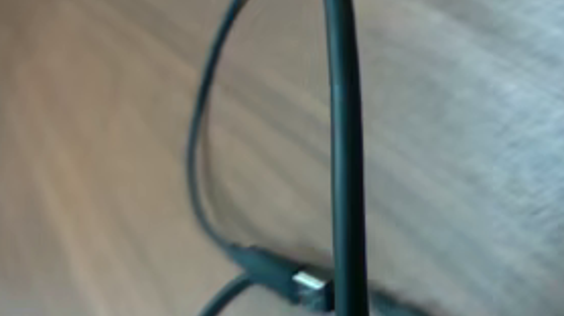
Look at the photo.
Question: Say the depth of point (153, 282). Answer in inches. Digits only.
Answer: 12.1

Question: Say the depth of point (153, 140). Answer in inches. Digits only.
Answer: 13.1

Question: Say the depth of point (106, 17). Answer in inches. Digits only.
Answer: 16.1

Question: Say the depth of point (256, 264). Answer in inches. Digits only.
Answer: 9.6

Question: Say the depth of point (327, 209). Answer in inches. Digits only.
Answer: 9.0

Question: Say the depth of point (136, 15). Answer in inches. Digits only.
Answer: 14.9

